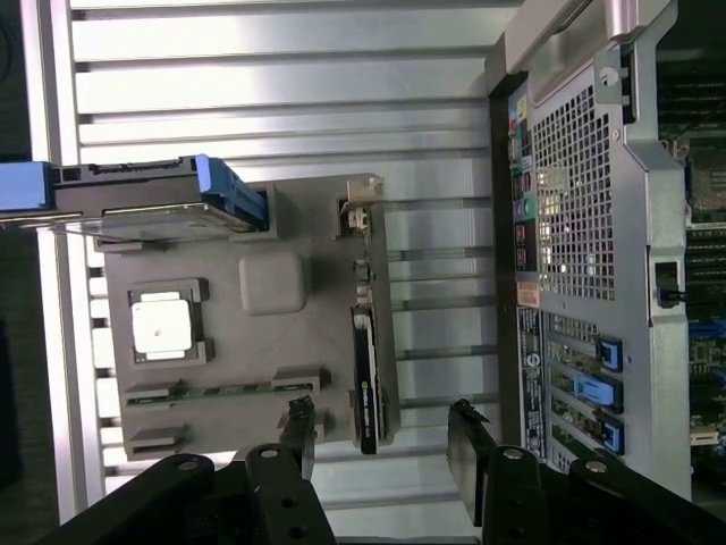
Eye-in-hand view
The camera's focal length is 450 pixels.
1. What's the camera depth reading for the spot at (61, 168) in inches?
The camera is 7.7 inches from the spot at (61, 168).
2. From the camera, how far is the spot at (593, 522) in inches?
The depth is 3.5 inches.
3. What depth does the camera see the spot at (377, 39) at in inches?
The camera is 13.8 inches from the spot at (377, 39).
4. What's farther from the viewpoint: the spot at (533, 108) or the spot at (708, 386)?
The spot at (708, 386) is more distant.
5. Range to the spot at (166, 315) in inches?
13.0 inches or so.
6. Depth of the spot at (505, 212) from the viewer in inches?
Approximately 13.3 inches.
